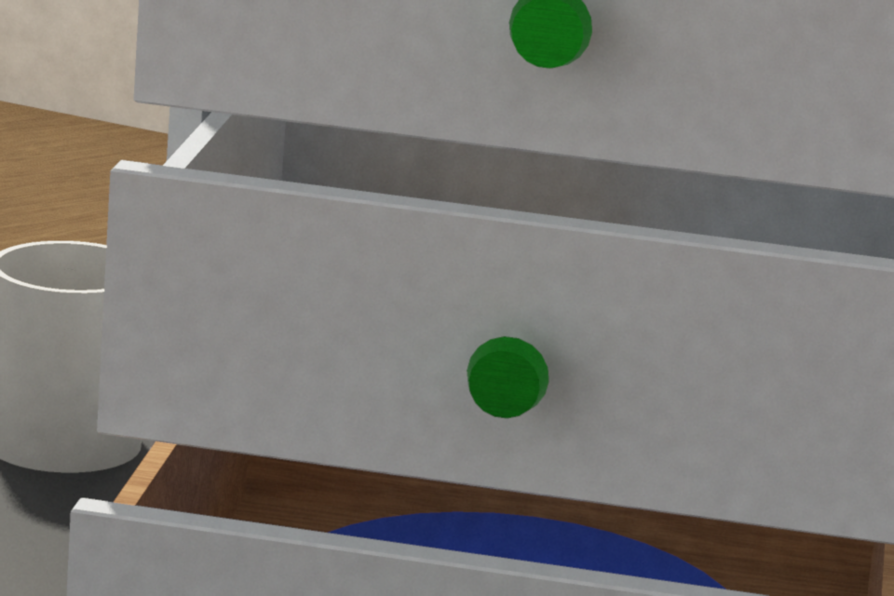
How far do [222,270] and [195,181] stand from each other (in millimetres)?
33

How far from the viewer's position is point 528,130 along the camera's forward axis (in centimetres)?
105.0

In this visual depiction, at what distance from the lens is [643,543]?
4.192 ft

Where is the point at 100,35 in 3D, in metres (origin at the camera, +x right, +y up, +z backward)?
(-0.559, 0.423, -4.955)

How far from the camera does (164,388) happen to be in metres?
1.070

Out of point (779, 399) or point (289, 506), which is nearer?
point (779, 399)

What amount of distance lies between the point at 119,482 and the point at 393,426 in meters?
0.336

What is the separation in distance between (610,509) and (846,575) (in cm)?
10.3

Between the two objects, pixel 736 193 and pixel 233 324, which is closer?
pixel 233 324

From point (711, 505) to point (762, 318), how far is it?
7.0 cm

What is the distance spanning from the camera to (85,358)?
1.359m

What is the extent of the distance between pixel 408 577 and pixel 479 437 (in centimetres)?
5.5

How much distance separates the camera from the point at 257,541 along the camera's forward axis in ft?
3.440

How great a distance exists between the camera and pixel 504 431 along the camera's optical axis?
41.55 inches

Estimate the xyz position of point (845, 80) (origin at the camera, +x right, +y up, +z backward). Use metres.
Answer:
(0.133, 0.073, -1.027)

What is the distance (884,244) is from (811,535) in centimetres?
12.6

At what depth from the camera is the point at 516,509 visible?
51.64 inches

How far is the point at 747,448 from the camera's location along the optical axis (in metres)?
1.043

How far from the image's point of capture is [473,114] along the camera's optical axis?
3.448 ft

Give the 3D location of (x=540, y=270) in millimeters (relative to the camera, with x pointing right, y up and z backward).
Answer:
(32, 9, -1035)
